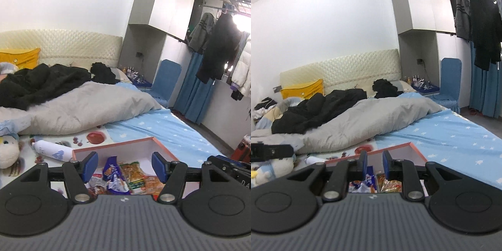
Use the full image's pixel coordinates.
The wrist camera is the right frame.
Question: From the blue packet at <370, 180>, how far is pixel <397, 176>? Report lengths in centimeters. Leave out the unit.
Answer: 44.3

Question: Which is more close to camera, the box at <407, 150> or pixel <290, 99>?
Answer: box at <407, 150>

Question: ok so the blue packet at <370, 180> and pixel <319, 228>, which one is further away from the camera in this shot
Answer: blue packet at <370, 180>

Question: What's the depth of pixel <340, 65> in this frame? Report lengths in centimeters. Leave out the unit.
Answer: 182.7

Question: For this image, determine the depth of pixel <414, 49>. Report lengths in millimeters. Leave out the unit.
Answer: 1940

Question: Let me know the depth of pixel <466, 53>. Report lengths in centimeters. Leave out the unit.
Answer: 169.7

